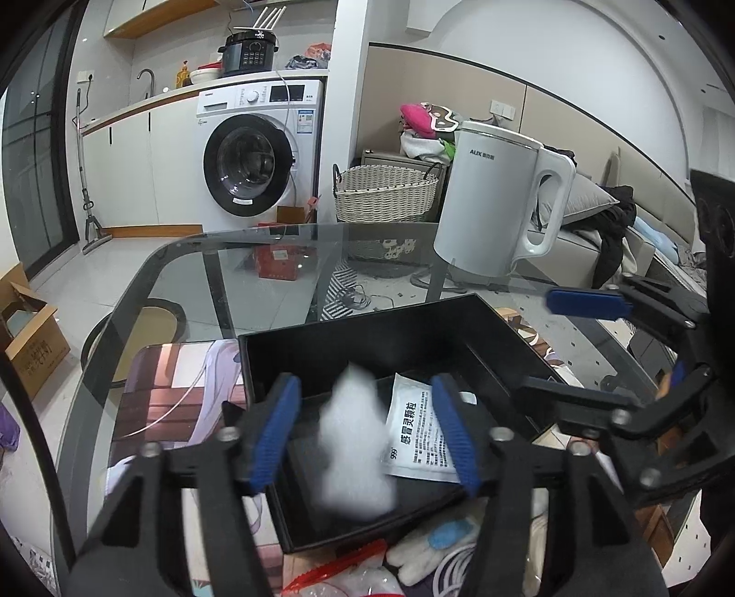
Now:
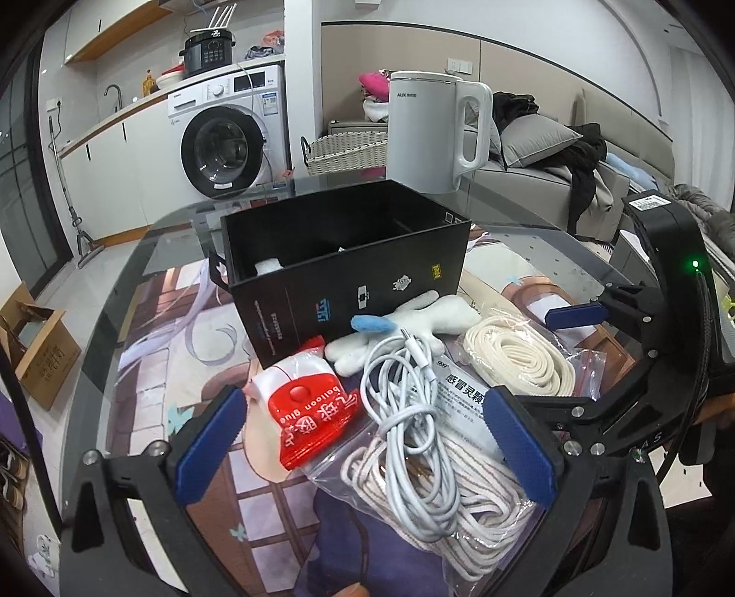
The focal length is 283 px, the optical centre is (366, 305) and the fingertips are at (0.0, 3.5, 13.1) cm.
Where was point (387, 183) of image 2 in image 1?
[468, 300]
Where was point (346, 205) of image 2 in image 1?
[414, 323]
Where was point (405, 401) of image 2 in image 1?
out of view
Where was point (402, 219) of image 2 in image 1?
[475, 346]
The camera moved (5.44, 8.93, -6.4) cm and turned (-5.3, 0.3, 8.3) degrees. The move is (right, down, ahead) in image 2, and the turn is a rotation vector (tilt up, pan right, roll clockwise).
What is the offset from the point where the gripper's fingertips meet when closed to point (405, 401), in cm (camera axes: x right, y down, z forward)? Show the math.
Same point in image 1: out of view, so can't triangulate
Estimated depth ~ 13.0 cm
Right of the camera ~ 1.9 cm
Down from the camera ~ 4.6 cm
From the fingertips = (right, down, depth) - fingertips = (1.9, 4.6, 13.0) - (0.0, 3.5, 13.1) = (1.9, 1.1, -0.1) cm
Between the fingers? maybe
